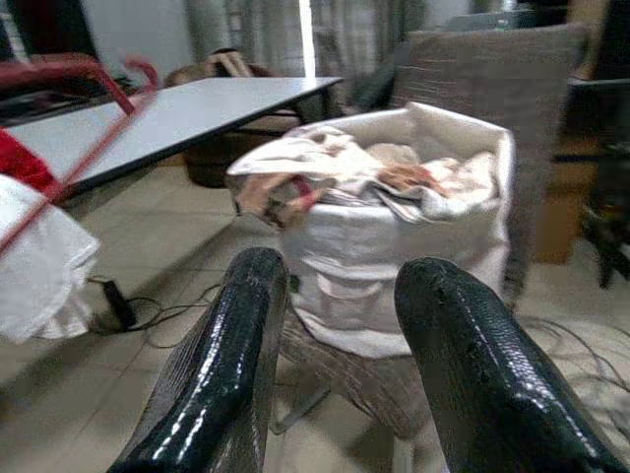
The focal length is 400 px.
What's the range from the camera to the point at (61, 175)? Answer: Approx. 0.709 meters.
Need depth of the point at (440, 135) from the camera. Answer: Approx. 0.689 meters.
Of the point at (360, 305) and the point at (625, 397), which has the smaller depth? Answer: The point at (360, 305).
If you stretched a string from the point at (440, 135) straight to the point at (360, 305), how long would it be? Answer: Approx. 0.329 meters.
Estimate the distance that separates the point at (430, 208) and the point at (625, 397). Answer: Approx. 0.878 meters.
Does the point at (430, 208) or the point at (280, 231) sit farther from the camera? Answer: The point at (280, 231).
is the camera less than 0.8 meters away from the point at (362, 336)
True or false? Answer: True.
